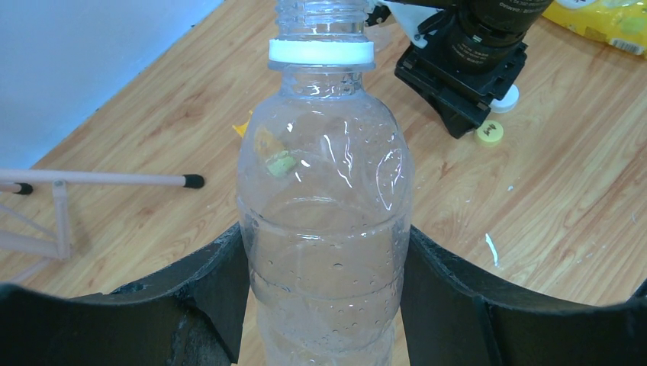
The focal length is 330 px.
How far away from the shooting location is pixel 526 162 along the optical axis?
0.36 meters

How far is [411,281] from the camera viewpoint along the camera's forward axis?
116 mm

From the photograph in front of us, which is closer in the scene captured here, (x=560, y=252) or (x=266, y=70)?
(x=560, y=252)

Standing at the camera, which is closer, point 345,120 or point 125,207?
point 345,120

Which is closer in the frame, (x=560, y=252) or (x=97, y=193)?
(x=560, y=252)

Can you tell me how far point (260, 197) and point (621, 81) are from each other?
463 millimetres

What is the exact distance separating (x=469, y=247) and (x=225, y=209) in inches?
11.65

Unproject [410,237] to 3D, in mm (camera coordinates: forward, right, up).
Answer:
(121, 30, -19)

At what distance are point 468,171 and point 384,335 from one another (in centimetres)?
29.5

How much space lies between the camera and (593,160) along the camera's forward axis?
0.35 meters

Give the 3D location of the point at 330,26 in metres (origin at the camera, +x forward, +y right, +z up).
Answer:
(0.085, 0.000, 0.042)

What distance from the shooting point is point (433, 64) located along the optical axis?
0.30m

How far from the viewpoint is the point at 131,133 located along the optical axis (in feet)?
1.71

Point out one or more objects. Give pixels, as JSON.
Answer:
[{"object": "clear bottle", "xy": [323, 175]}]

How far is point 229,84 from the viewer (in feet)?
1.68

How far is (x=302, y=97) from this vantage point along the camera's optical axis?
0.09 metres

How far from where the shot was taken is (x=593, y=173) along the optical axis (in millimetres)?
342
